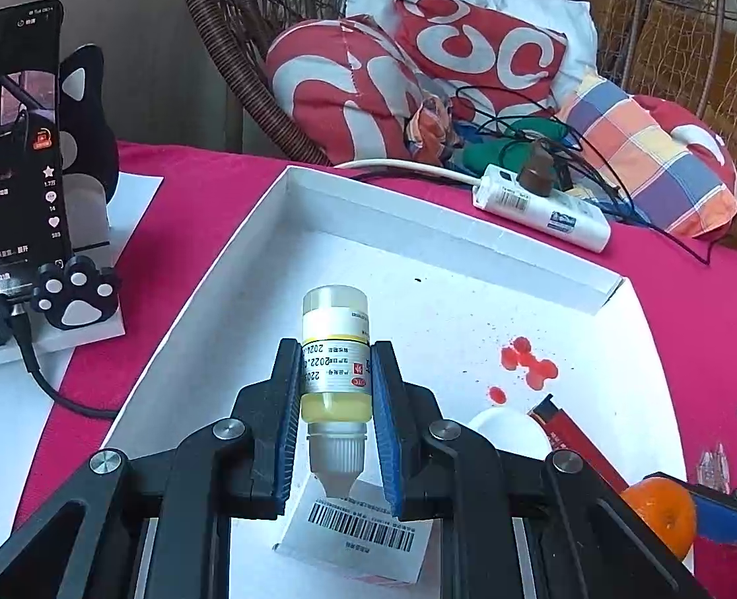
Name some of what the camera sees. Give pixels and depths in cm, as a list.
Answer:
- stand (76, 296): 14.8 cm
- phone (1, 142): 12.1 cm
- power strip (539, 214): 31.6 cm

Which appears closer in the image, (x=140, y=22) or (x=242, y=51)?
(x=242, y=51)

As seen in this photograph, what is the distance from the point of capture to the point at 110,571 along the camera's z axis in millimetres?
45

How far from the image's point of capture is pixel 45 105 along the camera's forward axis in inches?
5.17

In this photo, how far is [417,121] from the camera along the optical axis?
0.364 meters

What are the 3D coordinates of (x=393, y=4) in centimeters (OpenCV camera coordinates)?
(5.7, -51.2, 57.8)

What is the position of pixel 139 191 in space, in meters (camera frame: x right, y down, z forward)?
(-0.165, -0.075, 0.252)

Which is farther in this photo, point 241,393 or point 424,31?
point 424,31

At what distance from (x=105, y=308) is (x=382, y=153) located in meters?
0.257

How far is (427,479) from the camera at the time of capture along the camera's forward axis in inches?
2.94

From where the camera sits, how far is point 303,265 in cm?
23.7

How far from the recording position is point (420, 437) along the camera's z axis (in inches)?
3.23

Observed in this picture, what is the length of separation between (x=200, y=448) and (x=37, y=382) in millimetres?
140

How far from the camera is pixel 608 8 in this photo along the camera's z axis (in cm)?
63.7

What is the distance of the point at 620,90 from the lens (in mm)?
532

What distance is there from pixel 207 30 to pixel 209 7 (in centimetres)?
2.1

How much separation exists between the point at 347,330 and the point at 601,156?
600mm

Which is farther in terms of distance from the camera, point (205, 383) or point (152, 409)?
point (205, 383)
